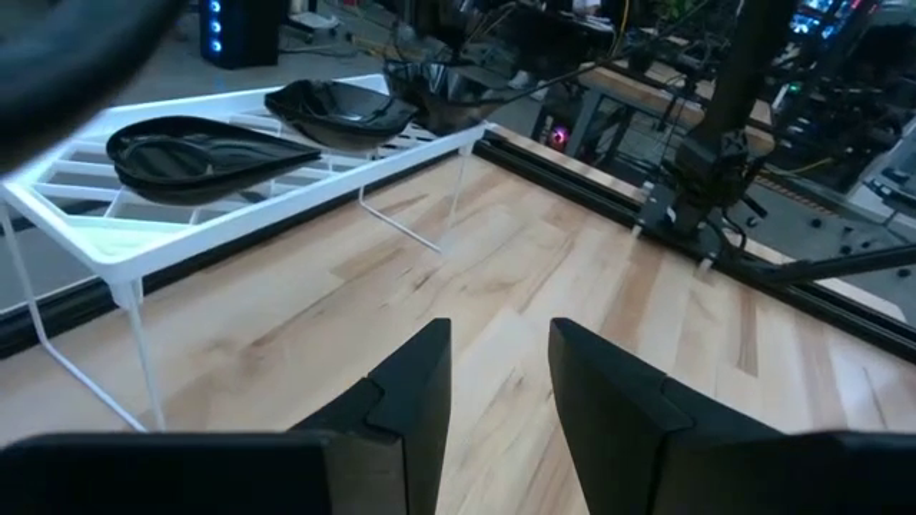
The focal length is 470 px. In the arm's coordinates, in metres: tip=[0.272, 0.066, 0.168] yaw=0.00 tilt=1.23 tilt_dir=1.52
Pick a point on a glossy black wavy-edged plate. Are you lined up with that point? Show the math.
Glossy black wavy-edged plate: at (348, 116)
Where the gripper would land, going straight down: below the picture
Gap right in the picture ≈ -0.086 m
Gap up in the picture ≈ 0.258 m
Picture right, in the arm's axes = (cos(yaw), sin(yaw)) = (cos(0.00), sin(0.00)) = (1.000, 0.000)
Picture up, in the arm's axes = (-sin(yaw), cos(yaw)) = (0.000, 1.000)
Move = gap right · picture right + gap up · picture up = -0.086 · (1.000, 0.000) + 0.258 · (0.000, 1.000) = (-0.086, 0.258) m
New position = tip + move = (0.272, 0.066) + (-0.086, 0.258) = (0.186, 0.324) m
Length of the move = √((-0.086)² + 0.258²) = 0.272 m
Lined up (within 0.02 m)? 0.272 ≥ 0.02, so no
